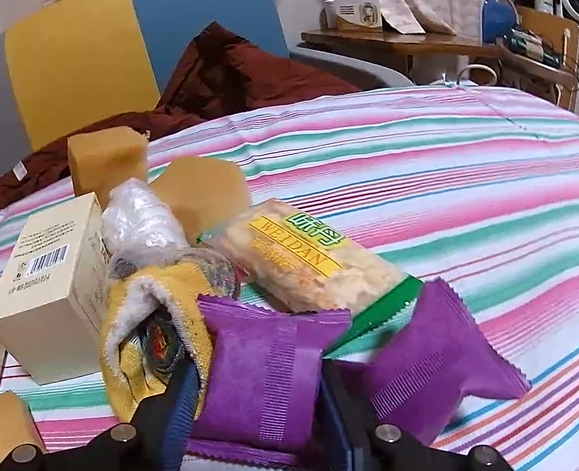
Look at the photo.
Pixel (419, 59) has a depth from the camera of 86.4 centimetres.
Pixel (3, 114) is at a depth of 63.3 centimetres.
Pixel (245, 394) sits 9.5 centimetres from the camera.
